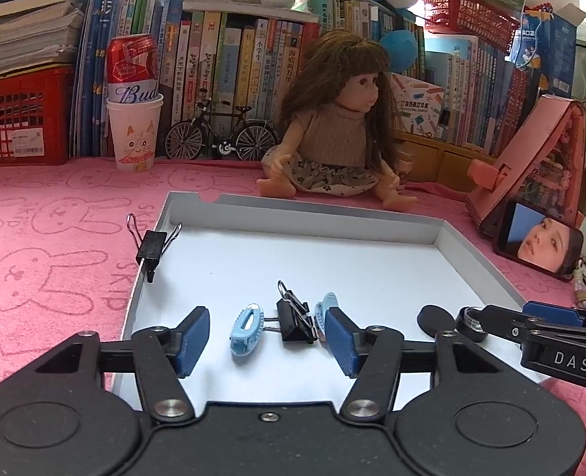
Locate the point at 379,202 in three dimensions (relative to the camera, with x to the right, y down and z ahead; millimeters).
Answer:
(123, -50, 451)

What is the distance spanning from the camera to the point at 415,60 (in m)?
0.482

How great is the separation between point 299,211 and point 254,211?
44 mm

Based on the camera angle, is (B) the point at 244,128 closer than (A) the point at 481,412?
No

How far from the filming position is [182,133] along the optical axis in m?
0.456

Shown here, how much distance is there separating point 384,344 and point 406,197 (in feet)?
1.227

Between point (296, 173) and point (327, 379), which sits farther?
point (296, 173)

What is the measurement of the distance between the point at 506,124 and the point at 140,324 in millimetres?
784

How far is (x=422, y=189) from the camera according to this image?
1.820 feet

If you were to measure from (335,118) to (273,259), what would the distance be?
0.768ft

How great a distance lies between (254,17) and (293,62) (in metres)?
0.097

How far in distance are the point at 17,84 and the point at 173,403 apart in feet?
1.662

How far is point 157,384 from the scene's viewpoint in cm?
6.5

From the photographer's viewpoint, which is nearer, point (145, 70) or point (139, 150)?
point (145, 70)

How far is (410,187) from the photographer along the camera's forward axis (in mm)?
547

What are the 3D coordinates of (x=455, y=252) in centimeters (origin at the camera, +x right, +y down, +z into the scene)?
(18.2, 1.6, 33.2)

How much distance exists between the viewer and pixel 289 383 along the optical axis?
6.81 inches

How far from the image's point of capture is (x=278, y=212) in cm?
30.9

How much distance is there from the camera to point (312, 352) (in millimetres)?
196

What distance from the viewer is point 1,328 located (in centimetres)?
14.2

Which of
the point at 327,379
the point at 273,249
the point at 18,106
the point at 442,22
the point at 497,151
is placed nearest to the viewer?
the point at 327,379

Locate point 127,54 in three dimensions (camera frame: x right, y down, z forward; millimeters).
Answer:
(-193, -219, 308)

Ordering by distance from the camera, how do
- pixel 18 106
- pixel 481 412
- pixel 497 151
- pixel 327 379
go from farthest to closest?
pixel 497 151 > pixel 18 106 > pixel 327 379 > pixel 481 412
